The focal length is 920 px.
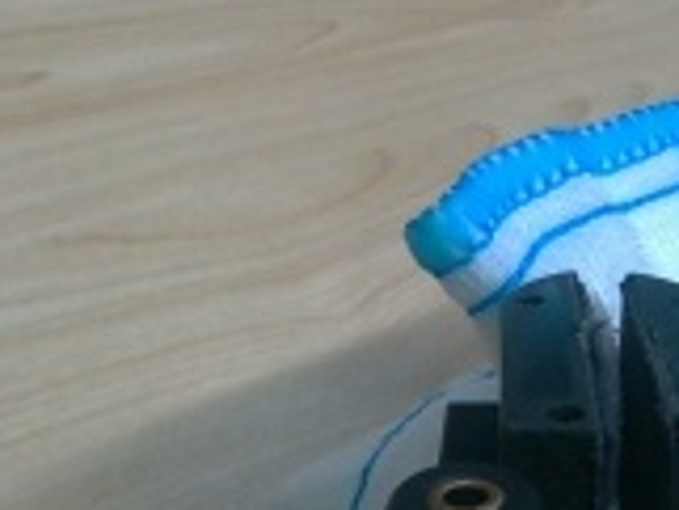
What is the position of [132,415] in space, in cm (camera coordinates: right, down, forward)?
(-4.1, 3.3, 19.6)

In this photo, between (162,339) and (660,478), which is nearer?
(660,478)

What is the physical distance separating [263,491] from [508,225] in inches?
4.09

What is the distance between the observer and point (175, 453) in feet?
0.629

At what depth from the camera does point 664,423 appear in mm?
75

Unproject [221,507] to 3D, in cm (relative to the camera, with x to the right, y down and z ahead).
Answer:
(-2.3, 5.0, 18.5)

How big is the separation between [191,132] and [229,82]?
0.028m

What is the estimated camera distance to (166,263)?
0.228 metres

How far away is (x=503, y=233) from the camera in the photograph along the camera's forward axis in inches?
4.16

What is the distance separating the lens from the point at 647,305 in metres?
0.092

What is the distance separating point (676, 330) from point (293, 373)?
135 millimetres

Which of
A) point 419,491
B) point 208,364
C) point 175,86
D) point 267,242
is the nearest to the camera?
point 419,491

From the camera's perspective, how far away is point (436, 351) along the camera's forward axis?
0.740 ft

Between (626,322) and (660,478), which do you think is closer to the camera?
(660,478)

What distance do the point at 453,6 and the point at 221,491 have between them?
0.223 meters

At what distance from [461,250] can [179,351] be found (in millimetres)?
118

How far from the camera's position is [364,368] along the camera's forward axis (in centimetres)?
21.7

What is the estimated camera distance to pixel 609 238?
0.366 feet

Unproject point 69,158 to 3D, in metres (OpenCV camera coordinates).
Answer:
(-0.065, -0.023, 0.245)

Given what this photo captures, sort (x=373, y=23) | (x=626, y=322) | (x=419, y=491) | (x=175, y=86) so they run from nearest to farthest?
(x=419, y=491)
(x=626, y=322)
(x=175, y=86)
(x=373, y=23)

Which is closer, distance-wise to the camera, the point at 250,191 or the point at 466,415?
the point at 466,415

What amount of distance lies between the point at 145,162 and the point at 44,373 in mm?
71

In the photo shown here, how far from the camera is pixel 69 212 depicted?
0.232 m
